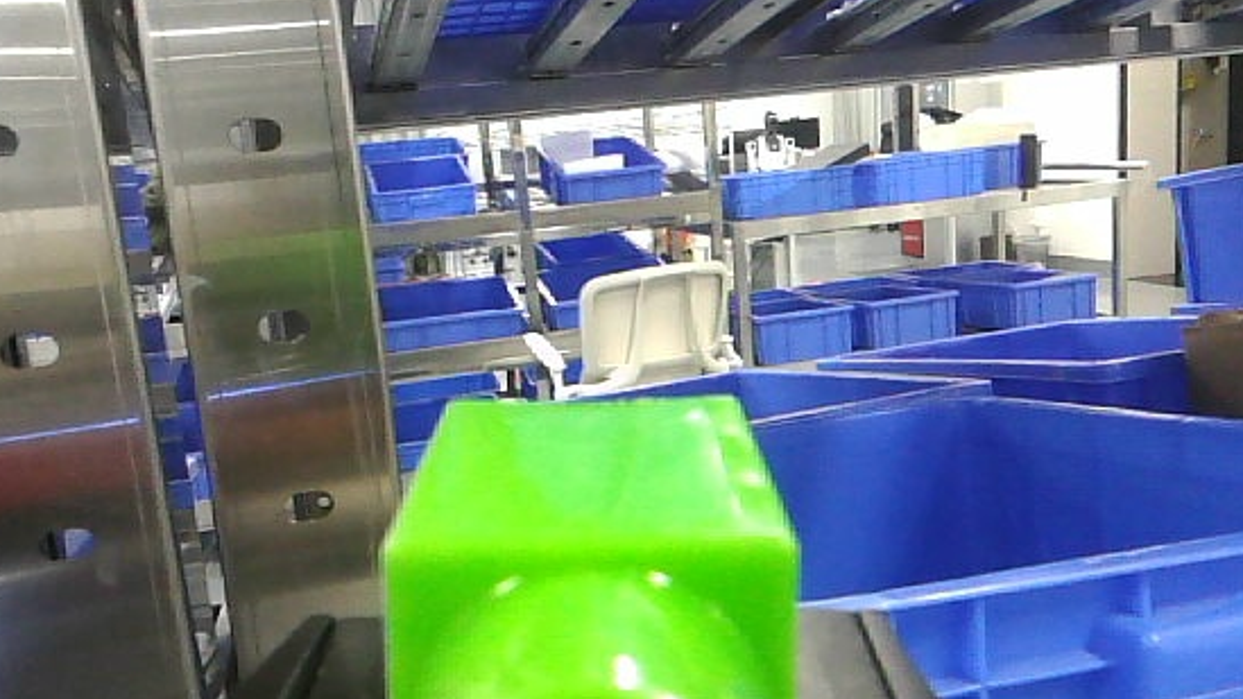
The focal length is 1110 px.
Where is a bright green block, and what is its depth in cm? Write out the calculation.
Position in the image: (587, 620)
Edges: (388, 678), (795, 678)
Size in pixels = 795 - 388 = 407 px
True size ~ 3.1 cm
Depth = focal length * true size / size in pixels = 1110 * 3.1 / 407 = 8.5 cm
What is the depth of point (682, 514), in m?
0.087
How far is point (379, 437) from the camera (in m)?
0.302
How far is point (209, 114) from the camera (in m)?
0.280
